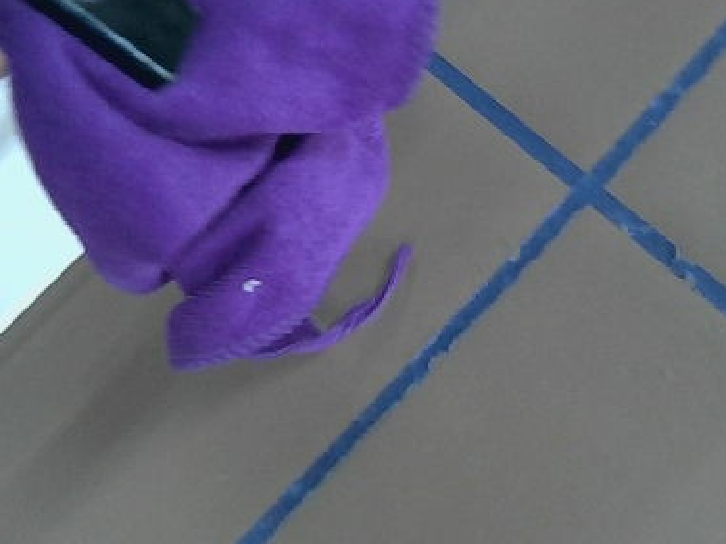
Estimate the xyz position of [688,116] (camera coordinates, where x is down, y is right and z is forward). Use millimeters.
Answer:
(-67, 140, 373)

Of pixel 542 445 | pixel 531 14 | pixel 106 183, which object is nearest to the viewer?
pixel 106 183

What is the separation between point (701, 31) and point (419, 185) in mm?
140

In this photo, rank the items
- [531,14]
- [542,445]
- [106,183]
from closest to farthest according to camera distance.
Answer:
[106,183] → [542,445] → [531,14]

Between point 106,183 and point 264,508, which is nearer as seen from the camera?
point 106,183

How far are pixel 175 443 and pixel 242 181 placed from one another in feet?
0.560

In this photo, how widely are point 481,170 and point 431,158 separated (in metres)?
0.023

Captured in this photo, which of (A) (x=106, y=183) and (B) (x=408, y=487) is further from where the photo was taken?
(B) (x=408, y=487)

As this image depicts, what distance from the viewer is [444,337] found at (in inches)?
14.88

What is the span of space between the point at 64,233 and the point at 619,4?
10.76 inches

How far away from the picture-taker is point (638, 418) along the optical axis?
358 millimetres

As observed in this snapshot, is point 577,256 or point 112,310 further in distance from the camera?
point 112,310

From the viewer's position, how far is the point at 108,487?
0.392 metres

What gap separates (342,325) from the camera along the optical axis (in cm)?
38.6

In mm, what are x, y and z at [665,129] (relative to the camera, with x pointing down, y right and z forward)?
(-61, 130, 374)

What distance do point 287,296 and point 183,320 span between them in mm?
34

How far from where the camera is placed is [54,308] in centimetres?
40.9

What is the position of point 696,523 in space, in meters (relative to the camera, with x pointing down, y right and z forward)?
(0.102, 0.134, 0.349)

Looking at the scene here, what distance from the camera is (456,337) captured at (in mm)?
377

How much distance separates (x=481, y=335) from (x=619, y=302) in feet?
0.196

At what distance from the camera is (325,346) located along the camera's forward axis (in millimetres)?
385

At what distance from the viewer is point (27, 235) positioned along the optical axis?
0.428 m

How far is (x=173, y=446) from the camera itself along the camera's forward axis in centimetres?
39.0
